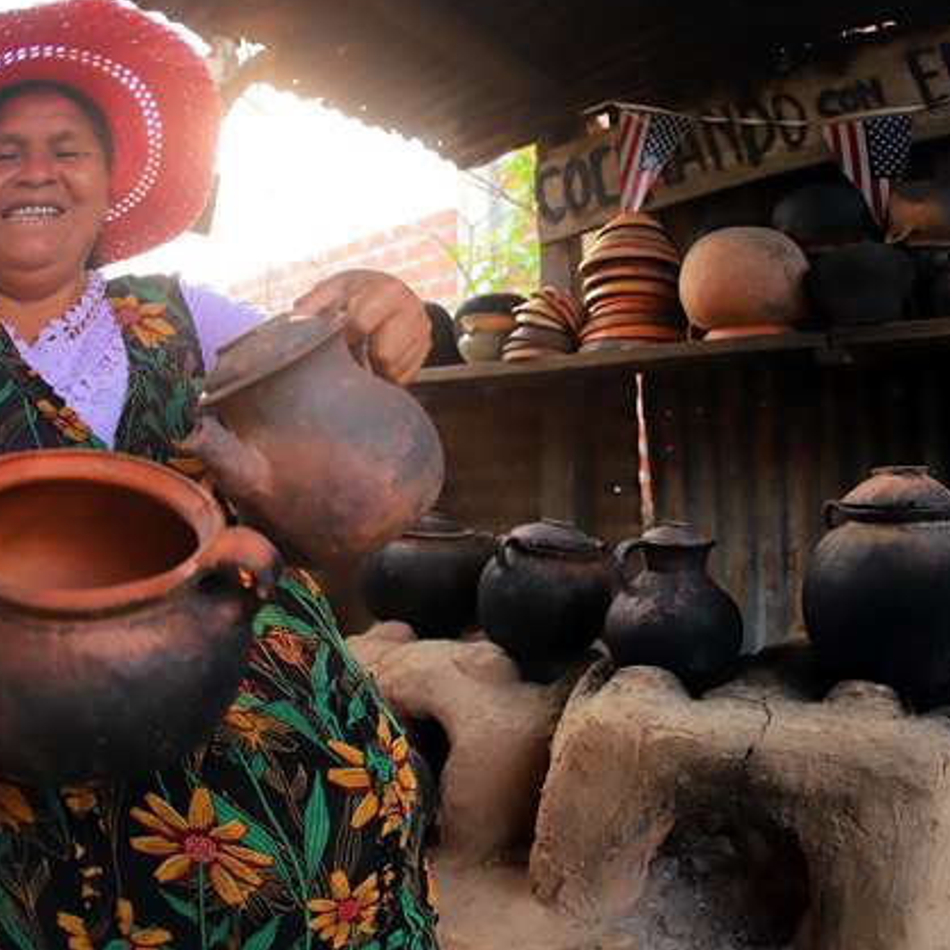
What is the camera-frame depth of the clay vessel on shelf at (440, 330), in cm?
463.5
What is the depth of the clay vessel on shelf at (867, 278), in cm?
329.9
